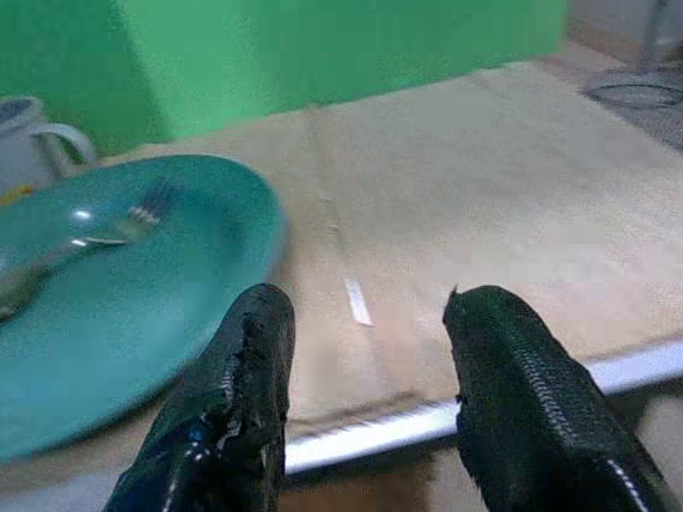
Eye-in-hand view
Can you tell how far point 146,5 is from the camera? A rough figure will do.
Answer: approximately 39cm
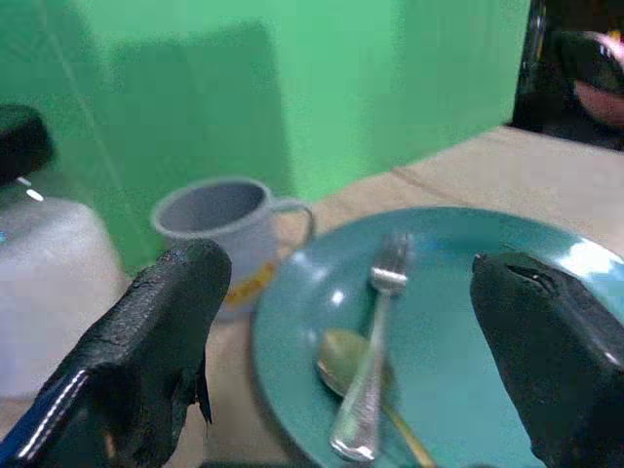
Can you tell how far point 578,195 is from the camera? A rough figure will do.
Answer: approximately 40cm
